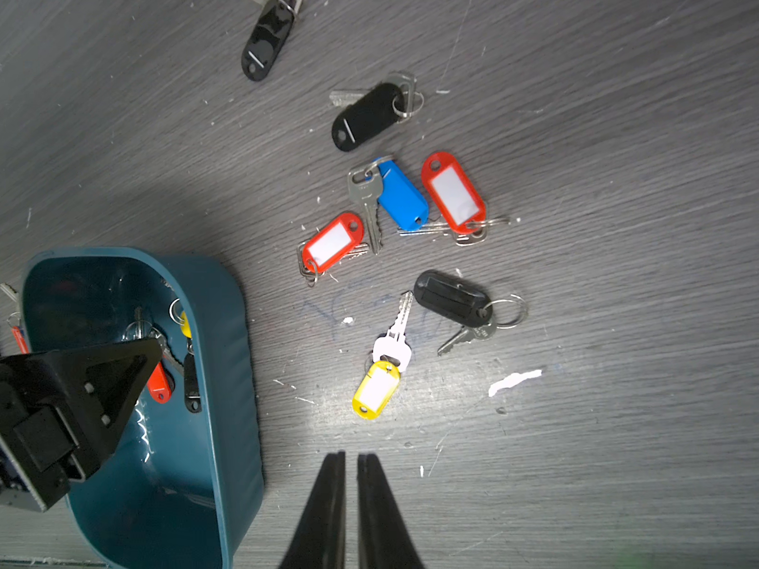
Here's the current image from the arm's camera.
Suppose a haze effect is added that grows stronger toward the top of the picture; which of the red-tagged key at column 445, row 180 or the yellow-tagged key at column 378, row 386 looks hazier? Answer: the red-tagged key
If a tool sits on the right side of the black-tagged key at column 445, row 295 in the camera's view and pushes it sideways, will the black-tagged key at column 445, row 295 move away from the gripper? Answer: no
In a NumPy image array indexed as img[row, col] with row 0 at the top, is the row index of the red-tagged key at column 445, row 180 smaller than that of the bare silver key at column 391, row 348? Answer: yes
